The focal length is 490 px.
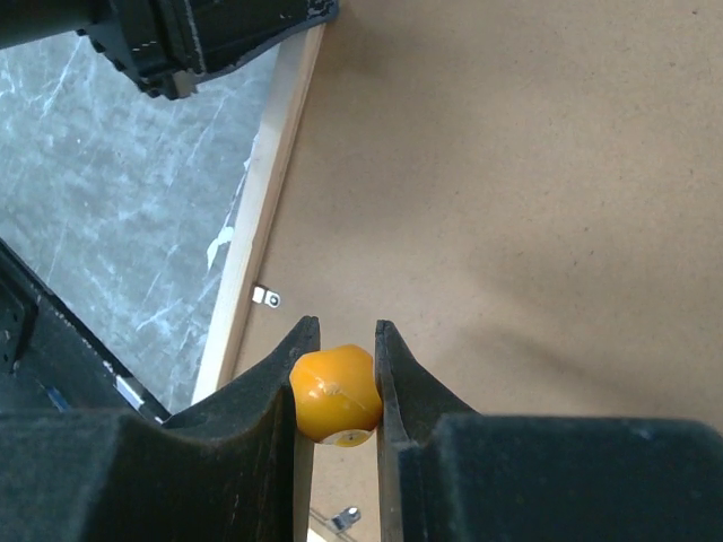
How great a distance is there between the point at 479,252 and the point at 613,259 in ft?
0.172

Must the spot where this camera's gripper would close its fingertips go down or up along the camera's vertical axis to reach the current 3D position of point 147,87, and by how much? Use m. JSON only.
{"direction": "up", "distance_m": 0.077}

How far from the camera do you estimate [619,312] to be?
180 millimetres

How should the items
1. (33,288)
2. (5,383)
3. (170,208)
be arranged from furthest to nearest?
(5,383) → (33,288) → (170,208)

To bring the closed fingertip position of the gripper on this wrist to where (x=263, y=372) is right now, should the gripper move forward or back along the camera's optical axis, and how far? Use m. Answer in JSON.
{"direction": "back", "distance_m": 0.050}

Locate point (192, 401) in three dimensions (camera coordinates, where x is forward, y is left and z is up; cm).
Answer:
(30.7, 10.6, -8.1)

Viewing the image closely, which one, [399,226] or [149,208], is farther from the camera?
[149,208]

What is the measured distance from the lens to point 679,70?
0.161 metres

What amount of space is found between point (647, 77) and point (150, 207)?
0.275m

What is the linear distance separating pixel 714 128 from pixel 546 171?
0.177ft

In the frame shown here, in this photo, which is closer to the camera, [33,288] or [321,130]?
[321,130]

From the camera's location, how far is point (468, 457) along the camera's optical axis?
3.1cm

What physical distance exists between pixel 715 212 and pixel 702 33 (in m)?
0.059

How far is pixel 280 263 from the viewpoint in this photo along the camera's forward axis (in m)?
0.263

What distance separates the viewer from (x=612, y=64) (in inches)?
6.70

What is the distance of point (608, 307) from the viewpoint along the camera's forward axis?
0.182 metres

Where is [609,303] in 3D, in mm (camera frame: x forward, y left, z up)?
(182, -93, -12)

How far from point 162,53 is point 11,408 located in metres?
0.394

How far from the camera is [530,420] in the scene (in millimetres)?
33

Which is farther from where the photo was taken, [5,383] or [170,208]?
[5,383]

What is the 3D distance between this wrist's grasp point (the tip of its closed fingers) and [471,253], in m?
0.084

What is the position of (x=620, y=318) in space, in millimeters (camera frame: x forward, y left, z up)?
(180, -96, -18)

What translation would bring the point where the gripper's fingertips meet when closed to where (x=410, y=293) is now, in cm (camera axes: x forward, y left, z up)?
(7.7, -2.6, 0.8)

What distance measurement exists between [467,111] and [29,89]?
1.129 ft

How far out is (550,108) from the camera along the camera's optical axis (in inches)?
7.15

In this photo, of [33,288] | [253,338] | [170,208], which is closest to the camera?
[253,338]

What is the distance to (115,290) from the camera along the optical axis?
337 millimetres
